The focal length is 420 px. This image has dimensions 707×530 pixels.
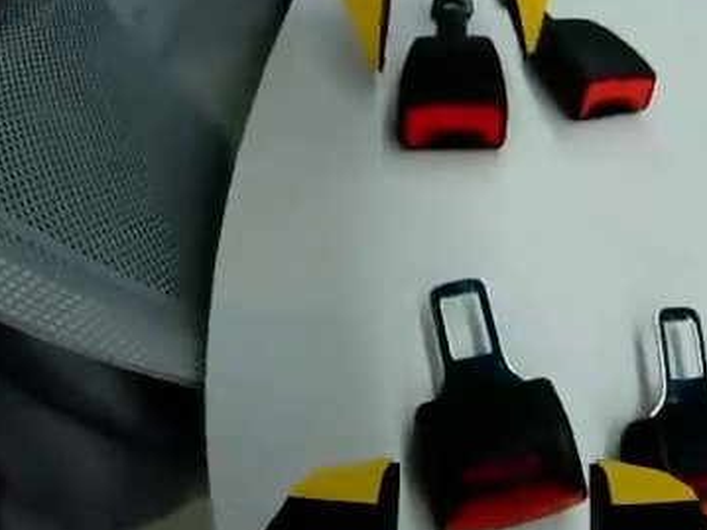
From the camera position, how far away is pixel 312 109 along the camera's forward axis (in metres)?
0.23

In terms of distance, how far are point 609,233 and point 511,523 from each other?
0.13 m

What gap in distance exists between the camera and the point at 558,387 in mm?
141

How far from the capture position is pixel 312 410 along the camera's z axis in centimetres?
15.9

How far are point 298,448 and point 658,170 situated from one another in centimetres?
21.7

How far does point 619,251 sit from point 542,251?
0.04 metres

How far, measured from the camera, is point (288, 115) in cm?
23.3

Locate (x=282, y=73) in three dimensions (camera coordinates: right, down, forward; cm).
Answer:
(-5.3, -12.2, 25.4)

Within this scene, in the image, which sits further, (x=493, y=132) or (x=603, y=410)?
(x=493, y=132)

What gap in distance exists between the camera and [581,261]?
159mm

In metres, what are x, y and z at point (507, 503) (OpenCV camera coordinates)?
(0.042, 0.074, 0.106)

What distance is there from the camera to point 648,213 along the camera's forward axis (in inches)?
6.33

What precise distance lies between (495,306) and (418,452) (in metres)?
0.07

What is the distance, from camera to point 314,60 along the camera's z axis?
0.833 ft

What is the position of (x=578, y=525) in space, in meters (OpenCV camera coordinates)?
(0.075, 0.099, 0.117)

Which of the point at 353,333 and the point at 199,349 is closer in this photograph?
the point at 353,333

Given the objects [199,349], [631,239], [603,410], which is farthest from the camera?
[199,349]

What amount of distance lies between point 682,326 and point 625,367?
0.03 metres

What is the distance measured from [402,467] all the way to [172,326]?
0.12 metres

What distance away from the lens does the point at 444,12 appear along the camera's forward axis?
0.774 ft

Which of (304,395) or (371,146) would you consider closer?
(304,395)

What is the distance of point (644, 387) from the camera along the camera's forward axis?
131 millimetres

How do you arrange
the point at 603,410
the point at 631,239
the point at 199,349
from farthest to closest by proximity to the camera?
the point at 199,349, the point at 631,239, the point at 603,410
